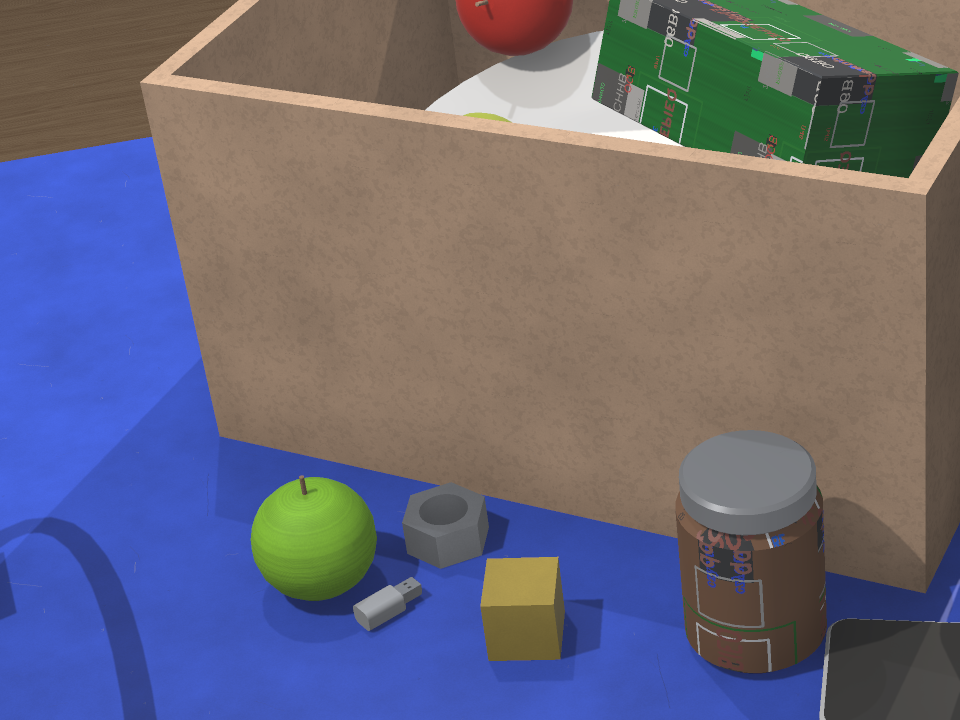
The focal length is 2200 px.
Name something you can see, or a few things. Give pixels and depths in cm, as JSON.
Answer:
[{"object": "block", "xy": [523, 609], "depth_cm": 102.1}, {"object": "plug", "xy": [386, 603], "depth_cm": 106.8}]

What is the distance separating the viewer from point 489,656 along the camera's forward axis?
1.04 metres

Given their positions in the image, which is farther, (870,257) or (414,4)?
(414,4)

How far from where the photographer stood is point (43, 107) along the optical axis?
3.25 meters

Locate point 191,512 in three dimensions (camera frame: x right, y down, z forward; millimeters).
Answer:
(-152, 80, 1163)

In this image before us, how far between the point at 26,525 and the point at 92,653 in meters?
0.12

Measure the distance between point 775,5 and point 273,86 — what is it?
0.887ft

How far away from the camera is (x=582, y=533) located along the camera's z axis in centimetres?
111.2

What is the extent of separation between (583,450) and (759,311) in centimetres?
14.1

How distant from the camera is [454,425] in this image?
3.699 feet

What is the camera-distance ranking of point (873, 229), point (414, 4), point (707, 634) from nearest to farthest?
1. point (873, 229)
2. point (707, 634)
3. point (414, 4)

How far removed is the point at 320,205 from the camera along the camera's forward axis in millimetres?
1084

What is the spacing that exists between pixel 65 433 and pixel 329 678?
0.896 ft

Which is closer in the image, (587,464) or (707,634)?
(707,634)

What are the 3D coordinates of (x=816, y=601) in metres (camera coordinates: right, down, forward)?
(0.153, 0.110, 1.000)

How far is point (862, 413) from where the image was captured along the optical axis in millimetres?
1002

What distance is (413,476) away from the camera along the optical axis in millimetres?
1163

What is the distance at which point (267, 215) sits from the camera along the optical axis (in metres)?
1.10
